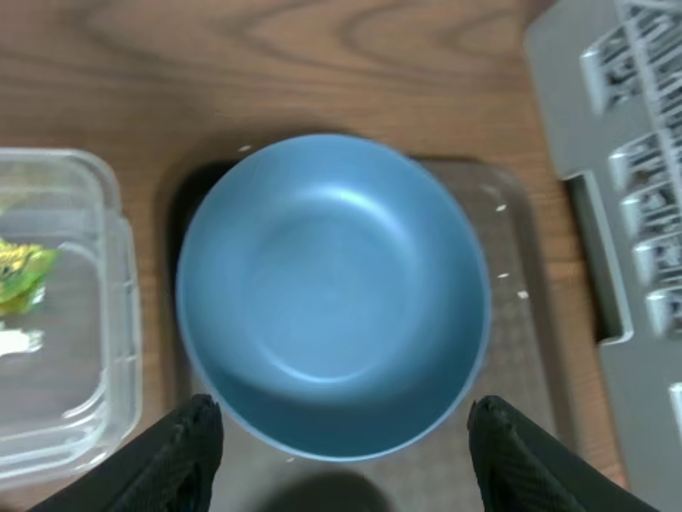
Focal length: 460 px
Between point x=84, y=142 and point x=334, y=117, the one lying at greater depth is point x=334, y=117.
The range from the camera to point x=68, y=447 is 26cm.
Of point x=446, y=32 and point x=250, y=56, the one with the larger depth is point x=446, y=32.
